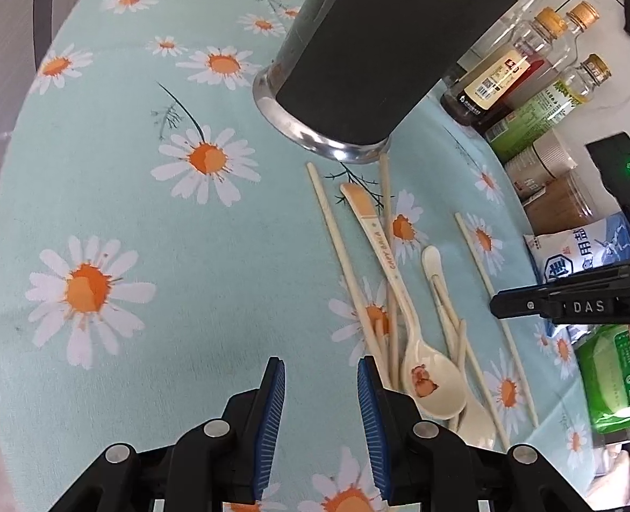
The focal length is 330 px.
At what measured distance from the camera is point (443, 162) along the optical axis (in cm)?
29.8

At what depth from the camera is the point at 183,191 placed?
16.5 cm

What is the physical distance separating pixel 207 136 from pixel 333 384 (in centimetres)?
16.0

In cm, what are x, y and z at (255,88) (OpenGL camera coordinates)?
(-4.5, 12.6, -22.4)

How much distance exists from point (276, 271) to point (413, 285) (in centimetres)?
9.3

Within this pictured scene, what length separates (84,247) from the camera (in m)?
0.129

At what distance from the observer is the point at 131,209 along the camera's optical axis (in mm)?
148

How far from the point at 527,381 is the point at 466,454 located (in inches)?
8.82

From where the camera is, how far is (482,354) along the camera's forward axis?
0.211m

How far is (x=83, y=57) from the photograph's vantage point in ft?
0.566

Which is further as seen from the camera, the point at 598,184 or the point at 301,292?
the point at 598,184

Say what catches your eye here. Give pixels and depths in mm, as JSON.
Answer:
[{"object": "dark holder", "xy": [365, 49], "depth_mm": 160}]

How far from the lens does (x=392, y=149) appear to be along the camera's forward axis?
0.876 feet

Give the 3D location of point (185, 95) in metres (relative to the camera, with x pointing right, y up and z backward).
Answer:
(-0.088, 0.111, -0.195)

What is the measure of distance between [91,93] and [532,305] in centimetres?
32.9

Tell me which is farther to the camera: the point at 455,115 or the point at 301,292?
the point at 455,115

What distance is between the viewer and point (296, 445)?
5.25 inches

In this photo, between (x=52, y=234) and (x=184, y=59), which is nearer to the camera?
(x=52, y=234)
